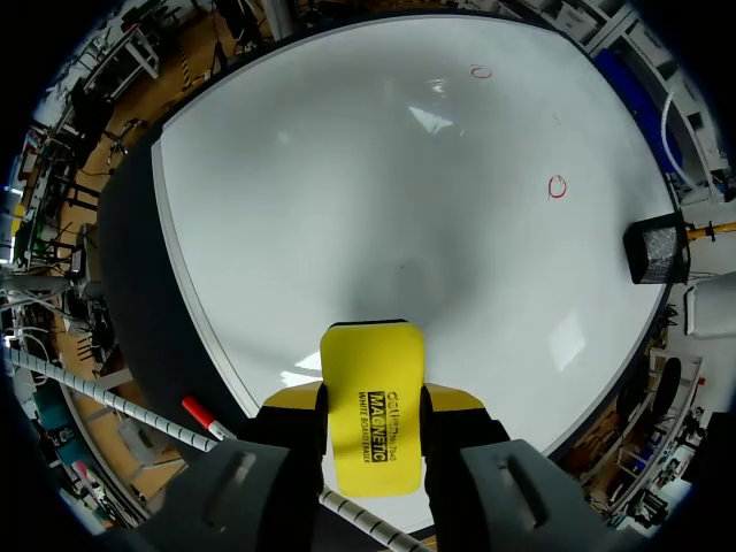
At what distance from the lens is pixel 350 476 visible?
0.091 metres

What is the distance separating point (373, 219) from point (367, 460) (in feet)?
0.508

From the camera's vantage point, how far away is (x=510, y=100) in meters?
0.182

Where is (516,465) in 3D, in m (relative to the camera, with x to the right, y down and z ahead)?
(0.038, 0.048, 0.041)

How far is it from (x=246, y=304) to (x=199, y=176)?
13.6 centimetres

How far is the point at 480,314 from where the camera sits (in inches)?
6.93

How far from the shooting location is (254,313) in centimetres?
17.1

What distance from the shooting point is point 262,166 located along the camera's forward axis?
0.173 meters

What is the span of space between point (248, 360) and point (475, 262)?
0.644ft

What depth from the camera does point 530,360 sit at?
0.580 ft

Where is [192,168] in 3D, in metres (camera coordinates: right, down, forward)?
(-0.181, -0.113, 0.171)

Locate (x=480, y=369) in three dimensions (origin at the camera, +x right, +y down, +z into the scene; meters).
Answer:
(0.087, 0.072, 0.175)

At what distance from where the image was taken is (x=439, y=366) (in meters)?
0.175

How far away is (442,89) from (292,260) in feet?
0.722

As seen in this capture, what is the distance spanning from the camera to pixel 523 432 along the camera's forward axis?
0.176 meters

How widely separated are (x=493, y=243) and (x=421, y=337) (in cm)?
11.8

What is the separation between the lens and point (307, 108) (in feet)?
0.577

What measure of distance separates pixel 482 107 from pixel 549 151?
3.41 inches
